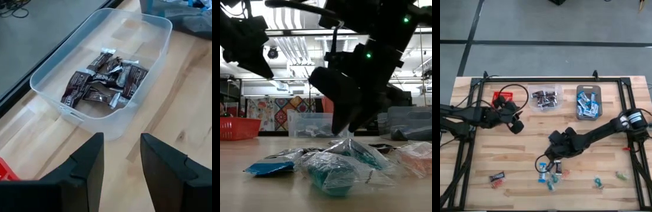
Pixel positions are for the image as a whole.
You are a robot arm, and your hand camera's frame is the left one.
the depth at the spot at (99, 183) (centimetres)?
~8.2 cm
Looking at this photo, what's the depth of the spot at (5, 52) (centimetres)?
~191.4 cm
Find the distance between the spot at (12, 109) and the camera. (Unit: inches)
~13.7 in
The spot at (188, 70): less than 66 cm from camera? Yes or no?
yes
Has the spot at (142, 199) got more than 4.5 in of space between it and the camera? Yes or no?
yes
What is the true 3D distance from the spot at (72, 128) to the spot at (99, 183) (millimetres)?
~226 mm
